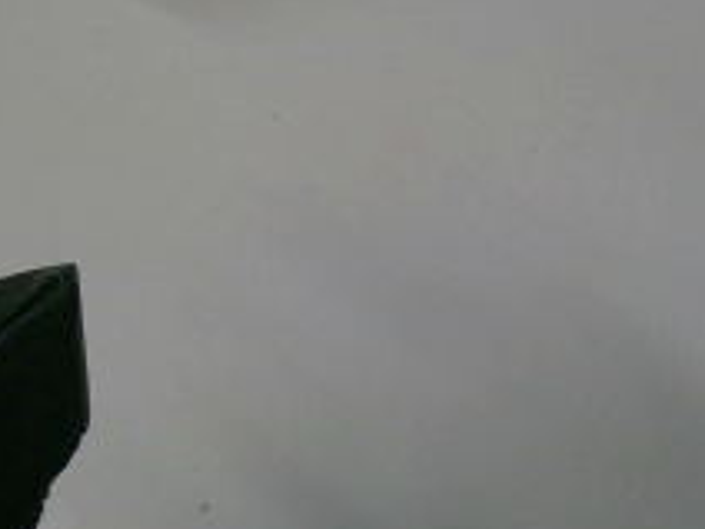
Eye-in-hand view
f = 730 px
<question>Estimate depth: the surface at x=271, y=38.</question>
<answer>Roughly 26.1 cm.</answer>
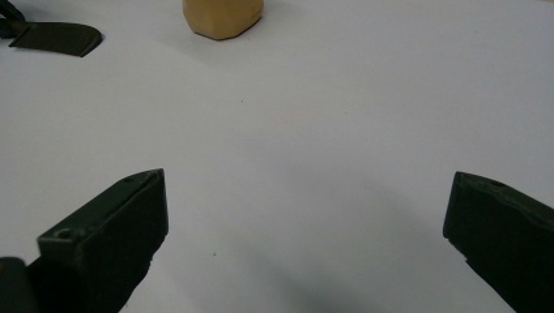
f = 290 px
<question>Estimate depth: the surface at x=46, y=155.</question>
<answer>Roughly 21.9 cm.</answer>
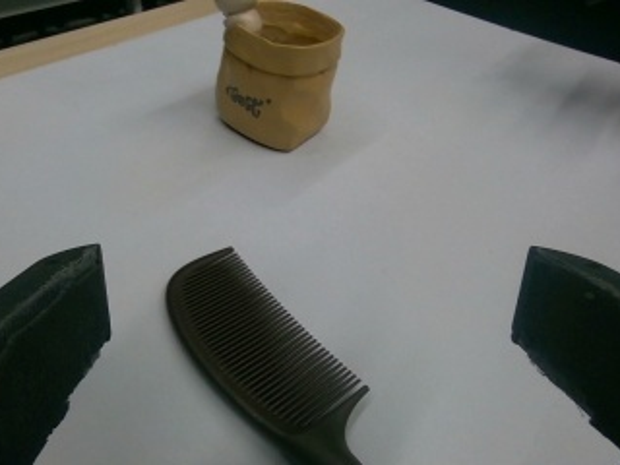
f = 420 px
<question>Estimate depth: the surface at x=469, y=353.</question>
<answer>Roughly 21.7 cm.</answer>
